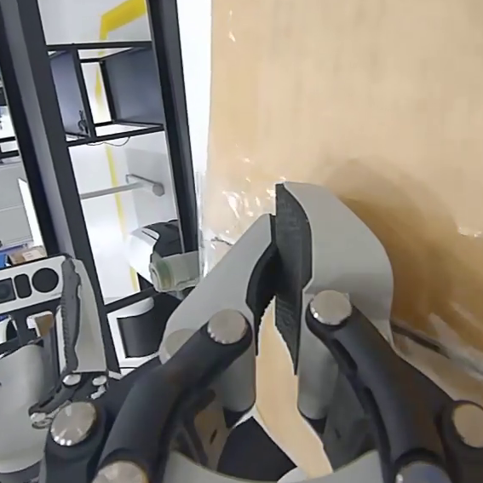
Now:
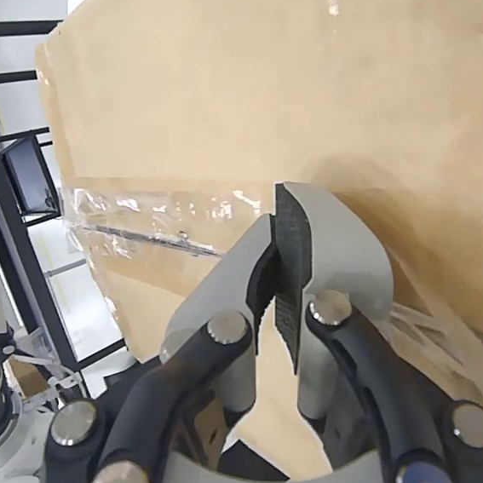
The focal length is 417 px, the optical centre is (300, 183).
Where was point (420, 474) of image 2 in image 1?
on the gripper
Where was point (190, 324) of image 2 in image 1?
on the gripper
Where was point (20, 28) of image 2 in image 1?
out of view
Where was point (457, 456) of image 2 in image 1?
on the gripper
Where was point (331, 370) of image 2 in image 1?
on the gripper
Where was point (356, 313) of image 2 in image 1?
on the gripper
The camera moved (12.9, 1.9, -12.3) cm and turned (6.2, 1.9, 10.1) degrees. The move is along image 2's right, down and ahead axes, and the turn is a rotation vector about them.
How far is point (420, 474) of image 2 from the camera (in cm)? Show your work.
Same point in image 1: it moves with the camera, so can't triangulate
Estimated depth ≈ 6.0 cm
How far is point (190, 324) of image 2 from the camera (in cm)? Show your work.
Same point in image 1: it moves with the camera, so can't triangulate
Estimated depth ≈ 8.6 cm
